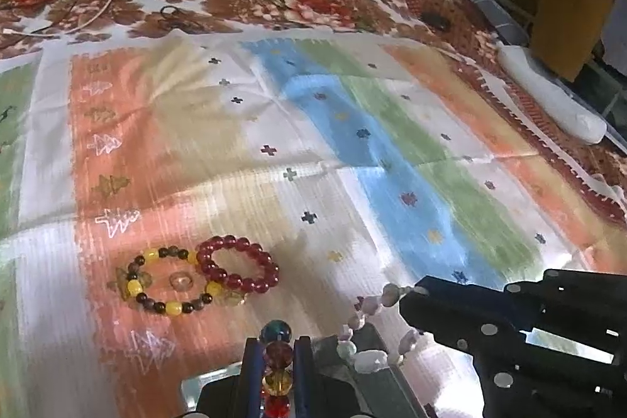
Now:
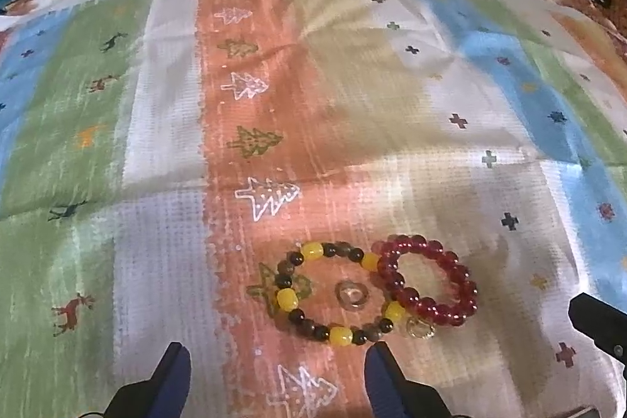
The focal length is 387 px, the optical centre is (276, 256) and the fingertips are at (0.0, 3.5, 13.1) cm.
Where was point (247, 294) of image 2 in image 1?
[107, 287]
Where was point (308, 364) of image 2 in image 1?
[152, 329]
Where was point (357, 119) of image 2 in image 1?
[186, 160]
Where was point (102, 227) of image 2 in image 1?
[6, 251]
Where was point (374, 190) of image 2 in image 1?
[195, 208]
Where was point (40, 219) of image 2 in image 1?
out of view
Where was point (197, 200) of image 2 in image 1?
[70, 227]
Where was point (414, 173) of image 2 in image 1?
[227, 193]
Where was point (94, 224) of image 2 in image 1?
[1, 249]
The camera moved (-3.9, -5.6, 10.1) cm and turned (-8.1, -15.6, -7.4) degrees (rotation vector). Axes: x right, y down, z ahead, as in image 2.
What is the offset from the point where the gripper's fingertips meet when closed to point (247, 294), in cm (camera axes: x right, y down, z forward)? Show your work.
Same point in image 1: (107, 287)
Lens distortion: small
Without the rotation = (107, 287) rotated by (8.1, 15.6, 7.4) degrees = (222, 218)
Shift in y = 218 − 294 = -76 px
Pixels from centre = 218 − 256 = -38 px
Depth = (focal length × move down − pixels from centre × move ahead) / shift = (387 × (-5.6) − (-38) × 10.1) / (-76) = (-2167.2 − (-383.8)) / (-76) = -1783.4 / (-76) = 23.5 cm
Right of the camera = (x − centre x) × depth / focal length = (247 − 276) × 23.5 / 387 = -1.8 cm
Down from the camera = (y − centre y) × depth / focal length = (294 − 256) × 23.5 / 387 = 2.3 cm
From the fingertips = (right, down, depth) − fingertips = (-1.8, 2.3, 23.5) − (0.0, 3.5, 13.1) = (-1.8, -1.2, 10.4) cm
Between the fingers? no
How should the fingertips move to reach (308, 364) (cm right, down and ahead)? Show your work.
Same point in image 1: (152, 329)
Lens distortion: small
Without the rotation = (152, 329) rotated by (8.1, 15.6, 7.4) degrees = (258, 262)
Shift in y = 262 − 364 = -102 px
Pixels from centre = 262 − 256 = 6 px
Depth = (focal length × move down − pixels from centre × move ahead) / shift = (387 × (-5.6) − 6 × 10.1) / (-102) = (-2167.2 − 60.6) / (-102) = -2227.8 / (-102) = 21.8 cm
Right of the camera ≈ 1.8 cm
Down from the camera ≈ 6.3 cm
From the fingertips = (right, down, depth) − fingertips = (1.8, 6.3, 21.8) − (0.0, 3.5, 13.1) = (1.8, 2.8, 8.7) cm
Between the fingers? no
